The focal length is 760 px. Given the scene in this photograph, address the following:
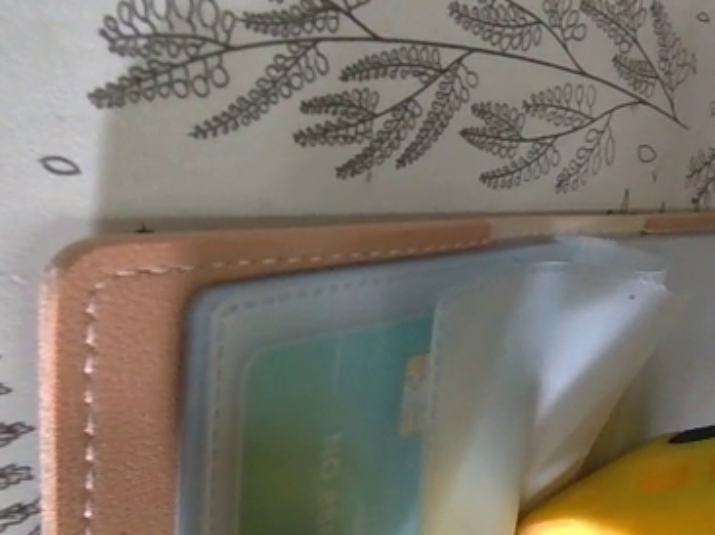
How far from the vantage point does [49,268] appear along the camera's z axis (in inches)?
2.85

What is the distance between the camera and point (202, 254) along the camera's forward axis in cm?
8.0

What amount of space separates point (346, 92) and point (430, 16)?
0.051 ft

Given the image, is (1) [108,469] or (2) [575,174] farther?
(2) [575,174]

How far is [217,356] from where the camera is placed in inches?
3.19

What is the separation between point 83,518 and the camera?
0.256 ft

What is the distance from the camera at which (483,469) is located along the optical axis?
0.383 feet

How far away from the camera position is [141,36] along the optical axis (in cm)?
7.3

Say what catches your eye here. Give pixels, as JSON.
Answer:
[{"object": "clear sleeve", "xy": [549, 346]}]

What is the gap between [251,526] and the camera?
88mm

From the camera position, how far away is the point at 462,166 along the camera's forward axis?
0.104 m

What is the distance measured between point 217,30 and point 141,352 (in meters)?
0.033

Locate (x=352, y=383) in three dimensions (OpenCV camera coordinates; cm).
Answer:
(0.0, 1.4, 9.4)

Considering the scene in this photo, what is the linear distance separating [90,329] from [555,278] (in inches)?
2.86

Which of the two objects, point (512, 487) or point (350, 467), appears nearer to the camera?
point (350, 467)

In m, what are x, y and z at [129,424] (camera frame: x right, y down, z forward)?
(-0.023, 0.016, 0.079)

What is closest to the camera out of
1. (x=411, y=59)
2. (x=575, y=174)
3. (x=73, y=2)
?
(x=73, y=2)
